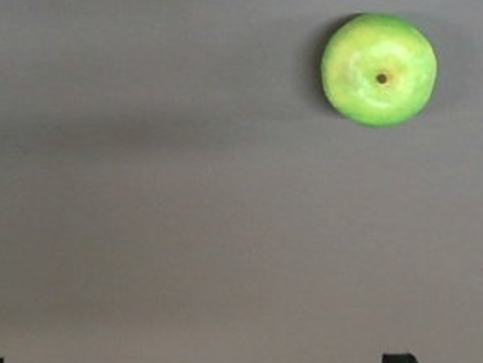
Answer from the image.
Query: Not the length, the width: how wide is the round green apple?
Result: 0.080 m
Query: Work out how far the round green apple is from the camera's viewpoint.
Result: 0.447 m
